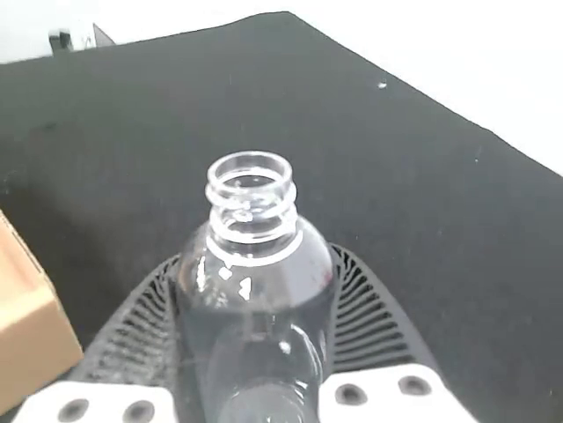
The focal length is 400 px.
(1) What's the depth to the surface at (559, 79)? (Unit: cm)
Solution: 35.0 centimetres.
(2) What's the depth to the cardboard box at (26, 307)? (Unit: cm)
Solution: 14.4 centimetres.
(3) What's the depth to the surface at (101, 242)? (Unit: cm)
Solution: 23.5 centimetres.
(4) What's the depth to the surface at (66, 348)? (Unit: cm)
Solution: 16.7 centimetres.
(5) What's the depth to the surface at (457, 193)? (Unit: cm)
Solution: 30.7 centimetres.
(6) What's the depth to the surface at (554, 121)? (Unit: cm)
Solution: 36.0 centimetres.
